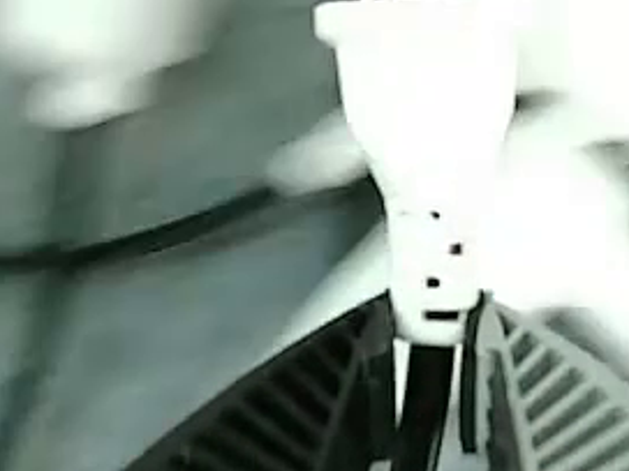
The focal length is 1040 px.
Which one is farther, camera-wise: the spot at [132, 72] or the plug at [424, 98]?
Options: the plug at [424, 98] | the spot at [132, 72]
the spot at [132, 72]
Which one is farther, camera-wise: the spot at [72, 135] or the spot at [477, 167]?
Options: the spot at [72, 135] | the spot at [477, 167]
the spot at [72, 135]
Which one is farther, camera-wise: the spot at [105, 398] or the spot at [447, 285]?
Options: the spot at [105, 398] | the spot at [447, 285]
the spot at [105, 398]
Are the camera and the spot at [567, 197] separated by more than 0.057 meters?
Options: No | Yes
Yes
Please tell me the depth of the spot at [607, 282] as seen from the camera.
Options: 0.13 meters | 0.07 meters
0.13 meters
